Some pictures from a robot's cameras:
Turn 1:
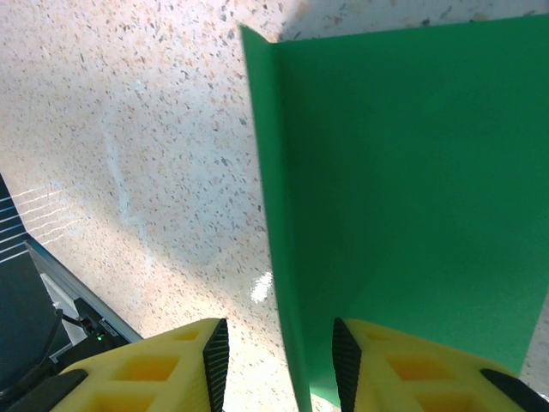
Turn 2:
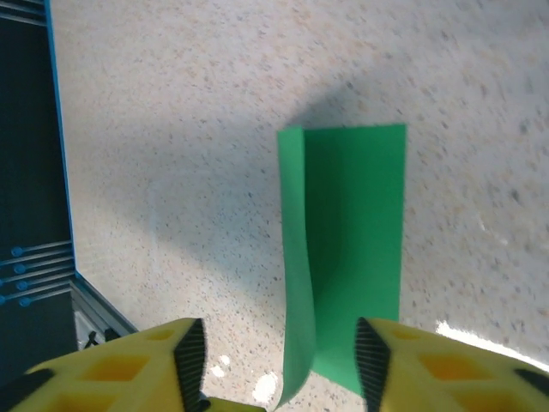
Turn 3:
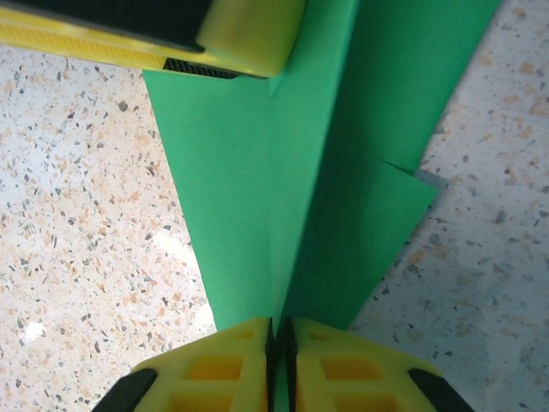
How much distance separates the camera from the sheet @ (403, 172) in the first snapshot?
112 millimeters

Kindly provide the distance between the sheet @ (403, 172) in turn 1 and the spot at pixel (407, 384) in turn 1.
72 millimeters

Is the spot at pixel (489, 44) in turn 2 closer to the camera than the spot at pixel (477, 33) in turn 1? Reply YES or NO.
NO

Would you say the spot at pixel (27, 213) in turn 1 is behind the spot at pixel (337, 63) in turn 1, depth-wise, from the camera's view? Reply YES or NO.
YES

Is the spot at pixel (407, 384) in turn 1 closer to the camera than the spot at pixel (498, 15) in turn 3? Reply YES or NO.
YES

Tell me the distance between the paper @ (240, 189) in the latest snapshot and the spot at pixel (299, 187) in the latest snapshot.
19 millimeters

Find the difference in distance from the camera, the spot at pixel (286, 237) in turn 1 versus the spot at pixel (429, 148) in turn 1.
56 millimeters

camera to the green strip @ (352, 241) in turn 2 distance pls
227 millimeters

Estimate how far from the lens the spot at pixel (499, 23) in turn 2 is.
155 millimeters

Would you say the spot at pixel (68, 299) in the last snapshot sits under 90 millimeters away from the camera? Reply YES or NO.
NO

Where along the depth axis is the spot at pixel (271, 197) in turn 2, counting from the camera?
274 millimeters

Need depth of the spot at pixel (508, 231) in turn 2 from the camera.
165 millimeters

